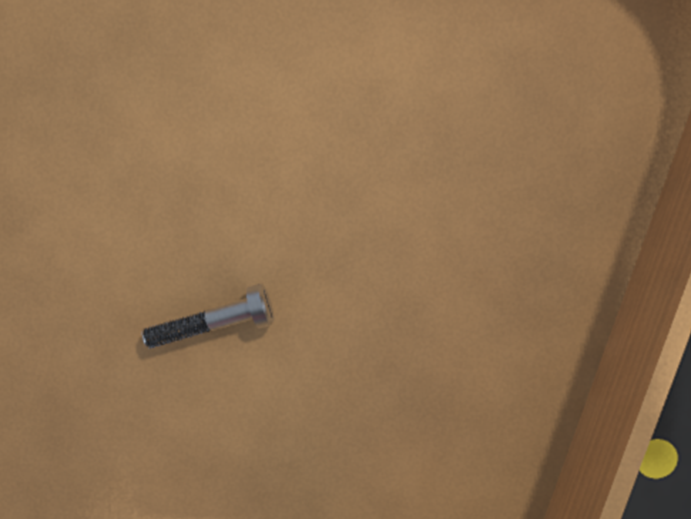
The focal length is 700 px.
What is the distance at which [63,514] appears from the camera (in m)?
0.17

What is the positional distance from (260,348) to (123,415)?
36 mm

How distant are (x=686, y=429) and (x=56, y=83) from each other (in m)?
0.16

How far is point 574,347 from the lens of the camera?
0.518ft

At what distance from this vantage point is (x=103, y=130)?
0.16 m

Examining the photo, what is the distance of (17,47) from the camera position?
0.507 feet

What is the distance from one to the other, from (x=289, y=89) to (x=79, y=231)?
0.188 ft

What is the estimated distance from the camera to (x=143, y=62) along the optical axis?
0.15 meters

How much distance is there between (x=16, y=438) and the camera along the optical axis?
164mm

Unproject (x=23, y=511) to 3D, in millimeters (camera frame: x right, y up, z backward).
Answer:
(-77, -60, -166)

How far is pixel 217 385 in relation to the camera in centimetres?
16.1

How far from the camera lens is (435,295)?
0.517 ft

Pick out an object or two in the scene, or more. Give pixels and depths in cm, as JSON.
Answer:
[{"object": "bolt", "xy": [214, 318], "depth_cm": 15.2}, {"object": "tray", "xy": [389, 218], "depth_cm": 15.6}]

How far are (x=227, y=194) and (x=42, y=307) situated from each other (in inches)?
1.99

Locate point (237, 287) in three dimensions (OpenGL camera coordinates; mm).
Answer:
(-25, -6, -159)
